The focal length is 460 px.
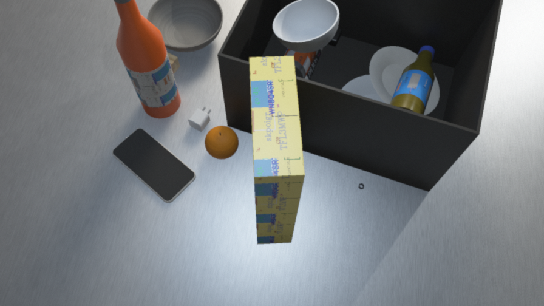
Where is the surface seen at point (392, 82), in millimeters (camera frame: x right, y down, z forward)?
(235, -138, 894)

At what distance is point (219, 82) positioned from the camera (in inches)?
37.13

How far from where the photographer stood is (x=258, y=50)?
922mm

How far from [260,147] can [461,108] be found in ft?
1.368

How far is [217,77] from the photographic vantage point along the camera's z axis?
0.949 meters

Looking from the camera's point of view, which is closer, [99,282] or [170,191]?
[99,282]

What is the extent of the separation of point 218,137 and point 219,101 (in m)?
0.128

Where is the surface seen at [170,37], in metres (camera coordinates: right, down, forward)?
(-0.218, -0.250, 0.988)

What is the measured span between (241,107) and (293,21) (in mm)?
184

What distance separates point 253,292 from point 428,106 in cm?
48.2

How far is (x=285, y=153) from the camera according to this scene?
545 mm

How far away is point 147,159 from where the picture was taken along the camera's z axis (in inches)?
33.62

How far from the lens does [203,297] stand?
0.753m

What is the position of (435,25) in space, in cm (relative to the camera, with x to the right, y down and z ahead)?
(31.7, -24.6, 88.7)

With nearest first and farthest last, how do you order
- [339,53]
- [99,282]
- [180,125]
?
[99,282] < [180,125] < [339,53]

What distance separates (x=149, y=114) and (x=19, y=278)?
36.3cm

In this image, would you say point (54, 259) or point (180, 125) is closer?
point (54, 259)

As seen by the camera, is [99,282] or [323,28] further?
[323,28]

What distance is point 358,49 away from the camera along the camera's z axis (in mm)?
984

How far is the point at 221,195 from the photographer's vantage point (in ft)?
2.732

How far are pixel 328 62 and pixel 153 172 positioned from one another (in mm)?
425

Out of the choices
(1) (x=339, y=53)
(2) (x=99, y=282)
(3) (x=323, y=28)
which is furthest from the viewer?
(1) (x=339, y=53)

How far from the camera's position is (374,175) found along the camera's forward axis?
85.5 centimetres
